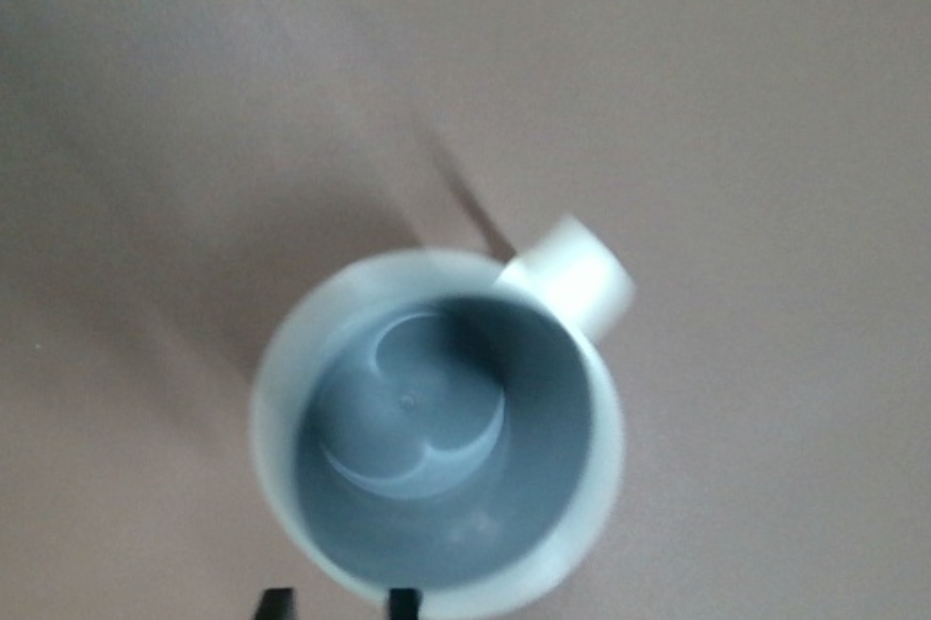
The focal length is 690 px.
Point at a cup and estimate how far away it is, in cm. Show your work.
Location: (437, 424)
Endpoints: (419, 250), (490, 616)
Span in the image = √((490 - 419)² + (616 - 250)²) = 373 px
Real span ≈ 13.8 cm
Distance from the camera = focal length · real span / span in the image = 690 · 13.8 / 373 = 25.5 cm
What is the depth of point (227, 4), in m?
0.224
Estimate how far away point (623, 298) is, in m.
0.258
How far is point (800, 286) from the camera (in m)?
0.264
